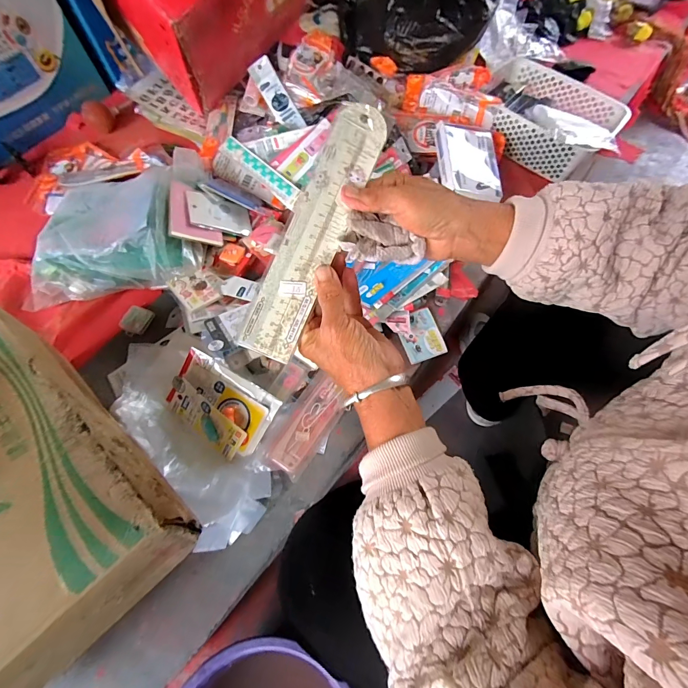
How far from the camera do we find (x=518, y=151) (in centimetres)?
74.8

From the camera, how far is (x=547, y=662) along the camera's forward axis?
0.172 meters

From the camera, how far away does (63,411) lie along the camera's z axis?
37.0 centimetres

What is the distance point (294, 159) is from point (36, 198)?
0.546 metres

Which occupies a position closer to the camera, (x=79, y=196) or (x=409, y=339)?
(x=409, y=339)

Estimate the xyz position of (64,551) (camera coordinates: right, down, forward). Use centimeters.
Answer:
(-25.3, 18.8, 30.5)

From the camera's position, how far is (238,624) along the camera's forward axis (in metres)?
0.521

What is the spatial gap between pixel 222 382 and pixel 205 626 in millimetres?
315

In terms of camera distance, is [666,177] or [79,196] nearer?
[79,196]

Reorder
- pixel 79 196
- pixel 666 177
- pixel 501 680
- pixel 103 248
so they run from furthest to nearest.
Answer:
pixel 666 177, pixel 79 196, pixel 103 248, pixel 501 680

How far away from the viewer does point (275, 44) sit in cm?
83.0

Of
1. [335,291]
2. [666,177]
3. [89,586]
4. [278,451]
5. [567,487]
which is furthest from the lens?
[666,177]

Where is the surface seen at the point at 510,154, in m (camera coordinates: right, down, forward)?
(0.380, -0.432, 0.769)

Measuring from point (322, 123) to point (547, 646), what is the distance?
780 mm

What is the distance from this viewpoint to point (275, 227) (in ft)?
2.156

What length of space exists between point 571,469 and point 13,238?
3.278 ft

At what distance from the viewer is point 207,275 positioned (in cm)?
59.8

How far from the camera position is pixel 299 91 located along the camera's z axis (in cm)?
69.8

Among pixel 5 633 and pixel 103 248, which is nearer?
pixel 5 633

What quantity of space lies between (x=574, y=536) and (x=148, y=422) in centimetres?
52.4

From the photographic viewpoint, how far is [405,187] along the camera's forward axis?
0.275 meters

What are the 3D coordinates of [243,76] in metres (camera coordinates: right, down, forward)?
(-0.231, -0.618, 0.778)

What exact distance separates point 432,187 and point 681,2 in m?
1.584
